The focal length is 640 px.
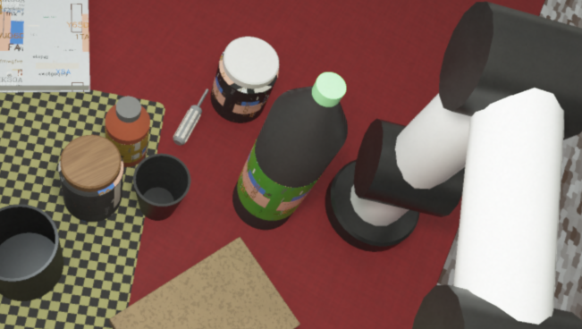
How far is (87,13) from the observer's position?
0.924 m

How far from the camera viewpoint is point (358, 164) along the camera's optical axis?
0.833 meters

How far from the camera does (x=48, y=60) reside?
0.878 metres

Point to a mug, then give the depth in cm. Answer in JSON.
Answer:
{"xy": [17, 250], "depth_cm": 77.9}

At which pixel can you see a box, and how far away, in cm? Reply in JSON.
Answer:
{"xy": [207, 313], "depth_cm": 78.5}

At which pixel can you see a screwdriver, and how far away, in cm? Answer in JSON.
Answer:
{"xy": [189, 122], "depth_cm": 89.6}

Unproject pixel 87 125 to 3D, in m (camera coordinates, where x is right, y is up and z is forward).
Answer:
(-0.281, 0.054, 0.873)

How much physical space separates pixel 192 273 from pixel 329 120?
28.6 cm

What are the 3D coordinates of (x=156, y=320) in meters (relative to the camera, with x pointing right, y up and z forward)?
(-0.161, -0.186, 0.766)

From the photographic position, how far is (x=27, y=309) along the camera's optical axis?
2.490ft

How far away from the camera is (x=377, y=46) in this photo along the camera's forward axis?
41.79 inches

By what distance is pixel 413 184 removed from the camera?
0.757m

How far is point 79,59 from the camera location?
0.890 m

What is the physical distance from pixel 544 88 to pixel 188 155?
1.654ft

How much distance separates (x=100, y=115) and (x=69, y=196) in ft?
0.552

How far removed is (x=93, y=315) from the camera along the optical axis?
30.54 inches

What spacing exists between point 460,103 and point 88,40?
572mm
